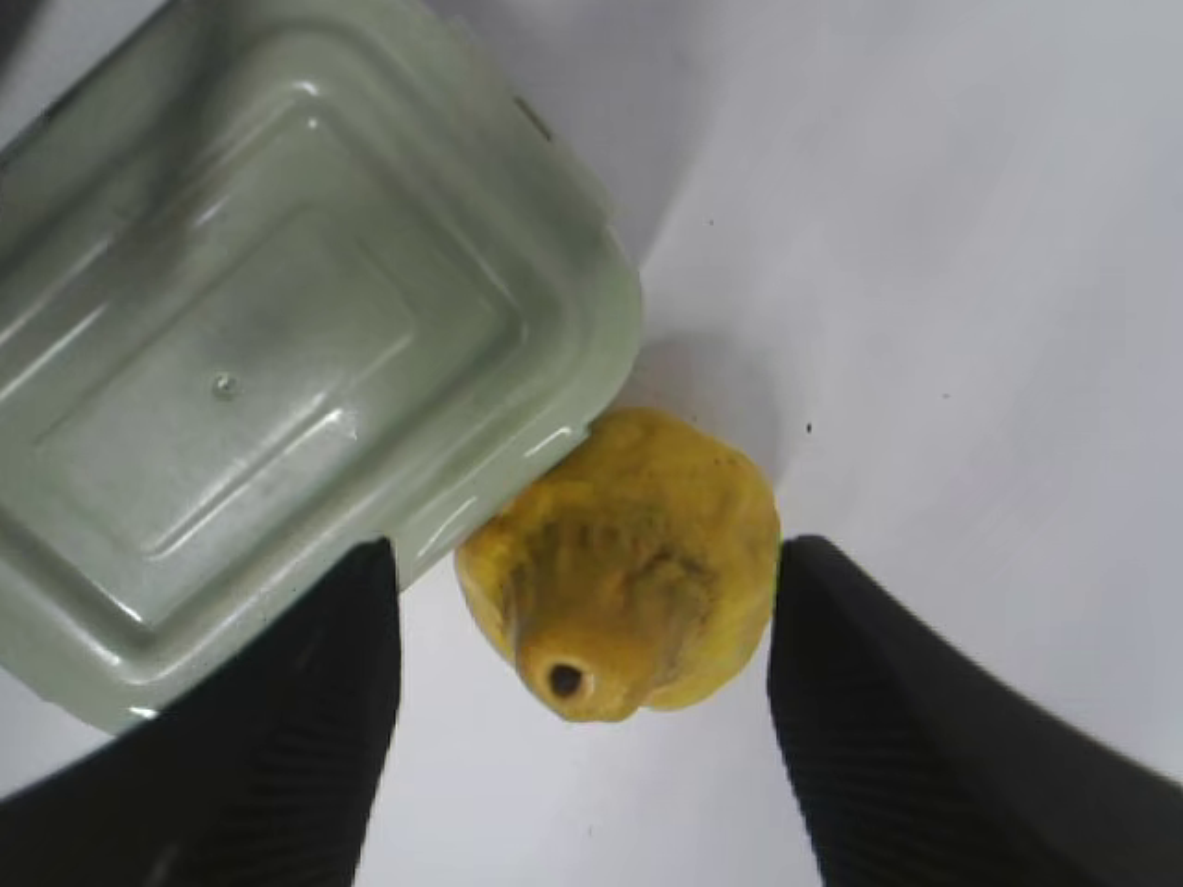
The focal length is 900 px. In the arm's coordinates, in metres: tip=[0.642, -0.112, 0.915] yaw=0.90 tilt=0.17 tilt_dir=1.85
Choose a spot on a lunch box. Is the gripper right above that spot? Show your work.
Lunch box: at (280, 353)
Going straight down, the gripper lands at: (545, 435)
Error right in the image: about -0.051 m
Error up in the image: about 0.019 m
Image right, in the arm's axes = (cos(yaw), sin(yaw)) = (cos(0.90), sin(0.90)) = (0.622, 0.783)
Image up, in the arm's axes = (-sin(yaw), cos(yaw)) = (-0.783, 0.622)
Move = error right * image right + error up * image up = -0.051 * (0.622, 0.783) + 0.019 * (-0.783, 0.622) = (-0.047, -0.028) m
New position = tip + move = (0.642, -0.112) + (-0.047, -0.028) = (0.595, -0.140) m
Distance to move = sqrt((-0.047)^2 + (-0.028)^2) = 0.055 m
Lined up (within 0.02 m)? 0.055 >= 0.02, so no
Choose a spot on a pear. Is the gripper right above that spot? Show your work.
Pear: at (629, 557)
Going straight down, the gripper lands at: (545, 435)
Error right in the image: about 0.017 m
Error up in the image: about -0.023 m
Image right, in the arm's axes = (cos(yaw), sin(yaw)) = (cos(0.90), sin(0.90)) = (0.622, 0.783)
Image up, in the arm's axes = (-sin(yaw), cos(yaw)) = (-0.783, 0.622)
Move = error right * image right + error up * image up = 0.017 * (0.622, 0.783) + (-0.023) * (-0.783, 0.622) = (0.029, -0.001) m
New position = tip + move = (0.642, -0.112) + (0.029, -0.001) = (0.671, -0.113) m
Distance to move = sqrt(0.029^2 + (-0.001)^2) = 0.029 m
Lined up (within 0.02 m)? 0.029 >= 0.02, so no
